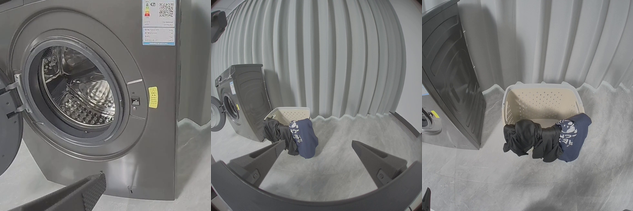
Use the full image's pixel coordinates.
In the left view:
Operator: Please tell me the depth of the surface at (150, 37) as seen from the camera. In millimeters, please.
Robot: 313 mm
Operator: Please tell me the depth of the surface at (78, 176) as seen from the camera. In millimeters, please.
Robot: 684 mm
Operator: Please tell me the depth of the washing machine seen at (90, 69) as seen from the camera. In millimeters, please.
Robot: 759 mm
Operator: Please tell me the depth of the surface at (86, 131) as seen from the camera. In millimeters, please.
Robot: 616 mm
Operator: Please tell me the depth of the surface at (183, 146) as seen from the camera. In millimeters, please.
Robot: 838 mm
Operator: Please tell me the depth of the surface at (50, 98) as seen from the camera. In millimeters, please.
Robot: 629 mm
